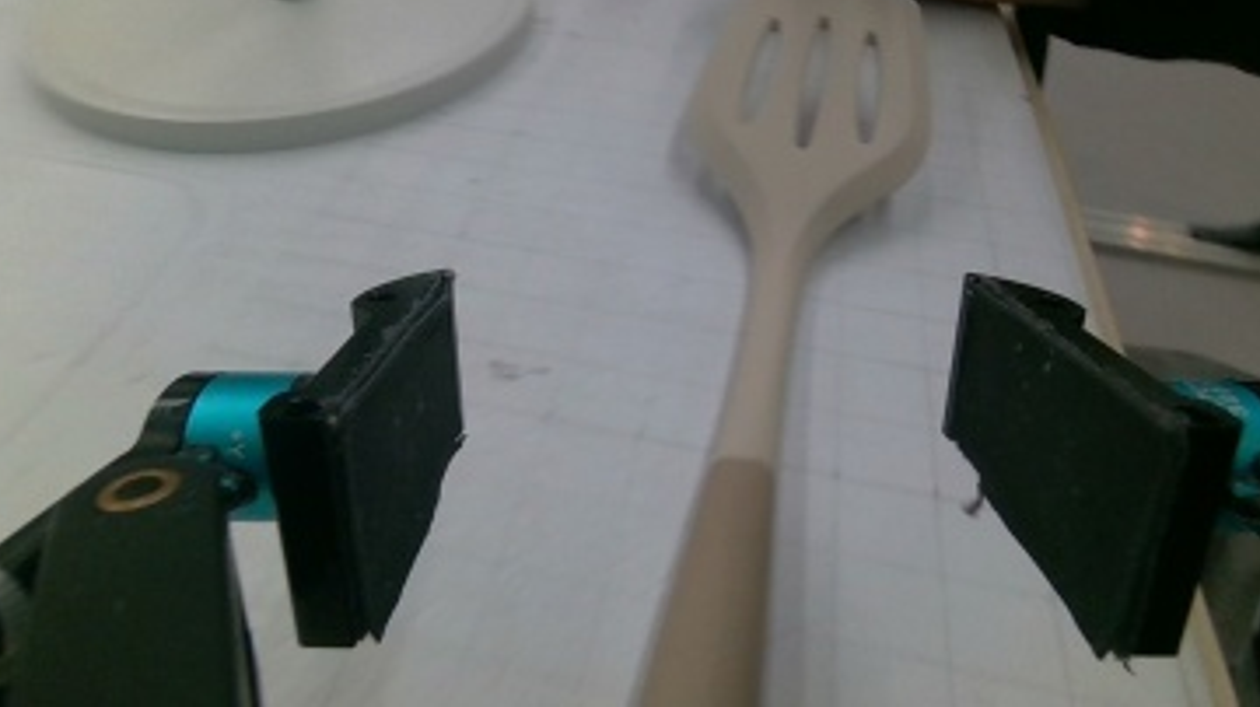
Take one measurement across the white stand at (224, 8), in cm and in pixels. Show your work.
Real size ≈ 20.1 cm
Edge pixels: (40, 8), (530, 8)
Apparent size = 530 - 40 = 490 px
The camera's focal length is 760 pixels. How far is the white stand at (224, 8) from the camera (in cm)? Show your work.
Distance from the camera = focal length * real size / apparent size = 760 * 20.1 / 490 = 31.2 cm
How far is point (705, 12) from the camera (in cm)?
35.6
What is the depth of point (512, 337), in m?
0.212
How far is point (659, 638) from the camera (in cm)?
15.5
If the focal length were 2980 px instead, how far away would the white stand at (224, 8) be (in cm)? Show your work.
Distance from the camera = focal length * real size / apparent size = 2980 * 20.1 / 490 = 122.2 cm
